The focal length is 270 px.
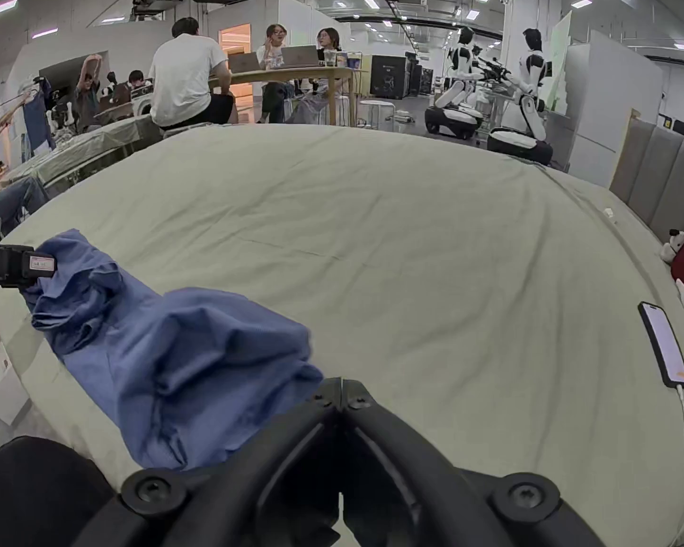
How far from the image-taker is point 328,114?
243.1cm

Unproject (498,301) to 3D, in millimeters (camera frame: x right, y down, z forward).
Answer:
(180, 33, 275)

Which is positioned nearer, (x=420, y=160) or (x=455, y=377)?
(x=455, y=377)

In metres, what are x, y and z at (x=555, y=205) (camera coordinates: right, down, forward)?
(0.519, -0.161, 0.504)

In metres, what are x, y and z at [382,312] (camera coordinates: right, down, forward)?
(0.040, 0.039, 0.264)

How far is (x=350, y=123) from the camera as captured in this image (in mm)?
2163

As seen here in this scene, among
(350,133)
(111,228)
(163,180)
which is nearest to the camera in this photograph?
(111,228)

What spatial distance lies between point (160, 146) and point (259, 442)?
3.991 feet

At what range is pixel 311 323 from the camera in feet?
0.826

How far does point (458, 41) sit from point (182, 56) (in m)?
3.186

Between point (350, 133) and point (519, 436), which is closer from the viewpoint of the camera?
point (519, 436)

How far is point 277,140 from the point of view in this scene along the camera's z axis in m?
0.773

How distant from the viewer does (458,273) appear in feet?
1.015

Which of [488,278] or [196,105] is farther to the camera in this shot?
[196,105]

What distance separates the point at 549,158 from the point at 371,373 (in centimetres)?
301.2

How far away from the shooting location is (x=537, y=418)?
170mm

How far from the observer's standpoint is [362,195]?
462 millimetres

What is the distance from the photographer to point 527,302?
273 millimetres

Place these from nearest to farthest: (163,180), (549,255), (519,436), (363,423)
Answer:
(363,423), (519,436), (549,255), (163,180)

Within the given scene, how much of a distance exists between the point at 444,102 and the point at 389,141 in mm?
3009

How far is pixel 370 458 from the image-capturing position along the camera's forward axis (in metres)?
0.068

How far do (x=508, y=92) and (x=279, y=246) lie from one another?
3702mm

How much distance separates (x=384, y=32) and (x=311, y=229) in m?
8.427
